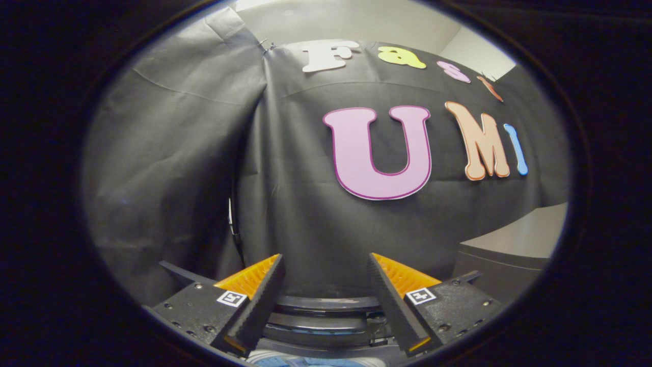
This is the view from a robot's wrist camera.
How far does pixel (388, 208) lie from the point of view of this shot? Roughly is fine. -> 41 cm
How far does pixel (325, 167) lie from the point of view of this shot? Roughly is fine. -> 44 cm
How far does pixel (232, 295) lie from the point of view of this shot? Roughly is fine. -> 6 cm
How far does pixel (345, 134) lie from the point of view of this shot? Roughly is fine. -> 42 cm
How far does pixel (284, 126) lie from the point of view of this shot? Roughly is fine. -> 45 cm
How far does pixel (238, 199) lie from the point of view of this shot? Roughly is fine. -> 40 cm
